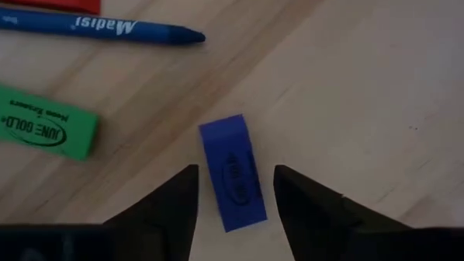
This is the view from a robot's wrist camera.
The end effector points straight at the small green eraser block at pixel [15, 116] after shifting 0.090 metres left and 0.028 metres up.
The end effector reaches the small red eraser block at pixel [78, 5] with its fingertips after moving 0.065 metres left, 0.070 metres up and 0.012 metres forward.
Lining my fingers up with the blue crayon at pixel [64, 24] takes a sideways move of 0.070 metres left.
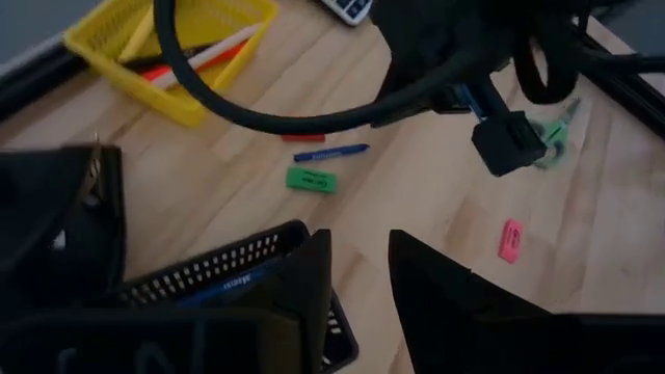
Lining my fingers up with the green eraser at pixel [303, 180] takes a sideways move of 0.042 metres left.
